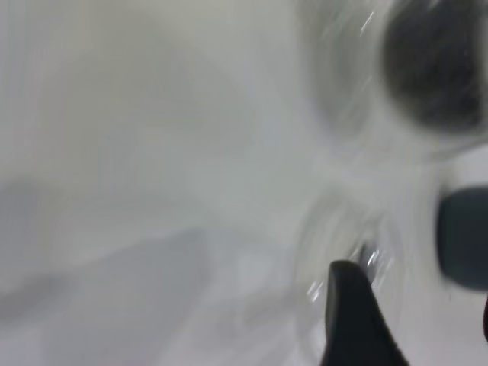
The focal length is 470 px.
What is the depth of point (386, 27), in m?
0.214
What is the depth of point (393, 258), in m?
0.318
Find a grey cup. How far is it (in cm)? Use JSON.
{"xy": [463, 236], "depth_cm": 38.6}
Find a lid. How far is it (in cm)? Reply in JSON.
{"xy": [347, 236], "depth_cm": 25.9}
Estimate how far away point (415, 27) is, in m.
0.203
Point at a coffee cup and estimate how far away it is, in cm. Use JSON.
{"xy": [435, 69], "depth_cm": 20.3}
